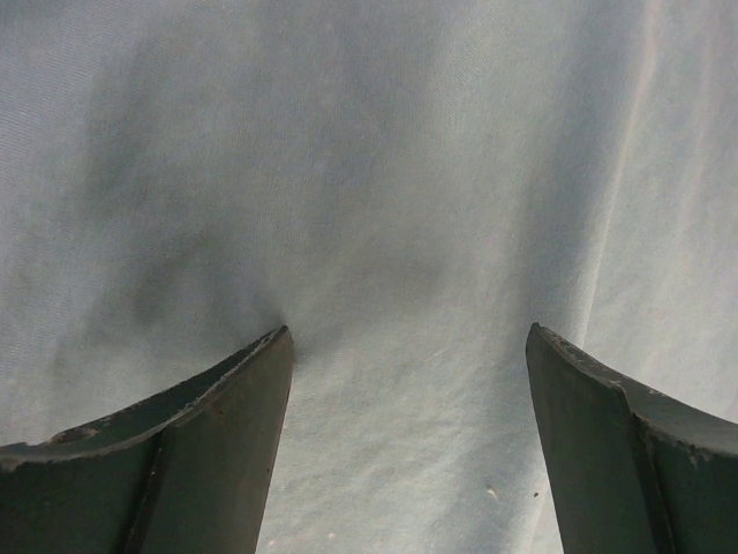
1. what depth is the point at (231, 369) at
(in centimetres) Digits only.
11.2
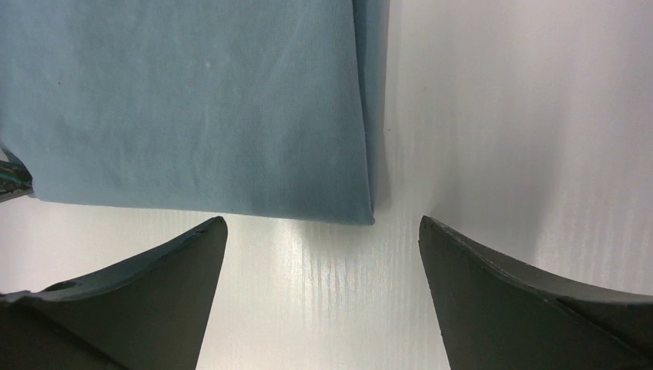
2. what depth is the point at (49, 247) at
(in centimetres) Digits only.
25.8
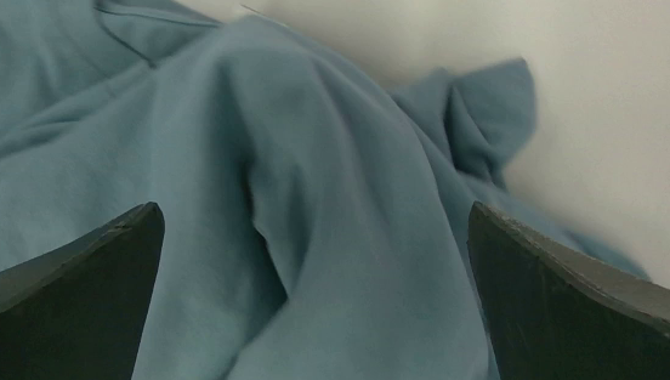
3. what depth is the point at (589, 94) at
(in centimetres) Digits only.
24.8
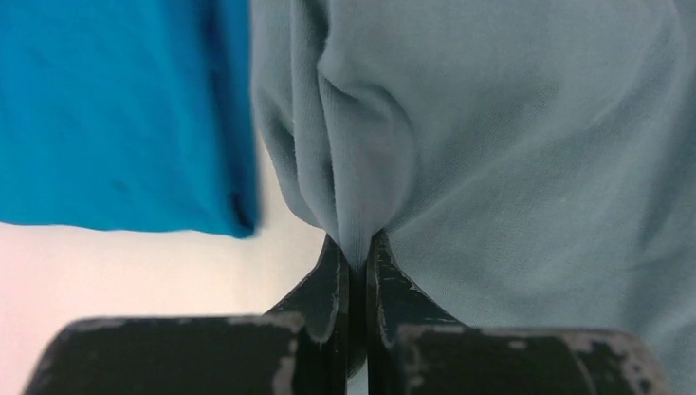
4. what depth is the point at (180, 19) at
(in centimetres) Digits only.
18.3
